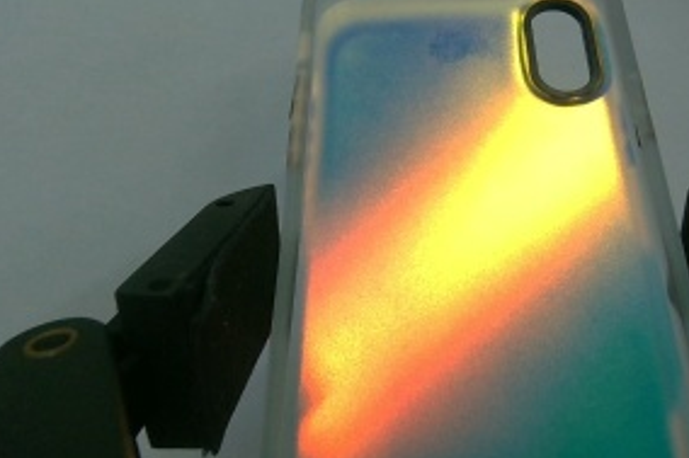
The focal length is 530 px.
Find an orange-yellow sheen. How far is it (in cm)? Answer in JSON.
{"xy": [481, 236], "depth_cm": 8.7}
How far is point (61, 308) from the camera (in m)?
0.127
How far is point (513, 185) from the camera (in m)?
0.091
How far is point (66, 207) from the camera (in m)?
0.141
